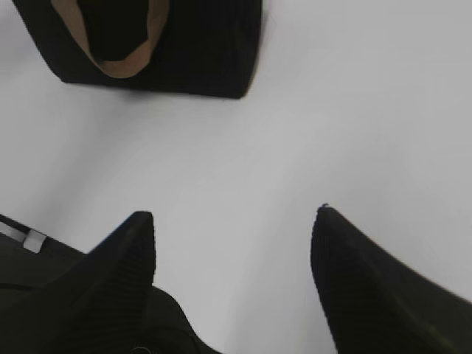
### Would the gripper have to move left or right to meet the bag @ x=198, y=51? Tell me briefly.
The bag @ x=198, y=51 is positioned to the gripper's left.

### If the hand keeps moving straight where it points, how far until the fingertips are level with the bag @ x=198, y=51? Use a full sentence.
Ignoring sideways offset, the bag @ x=198, y=51 is ahead of the fingertips along the tool axis by 29.8 cm.

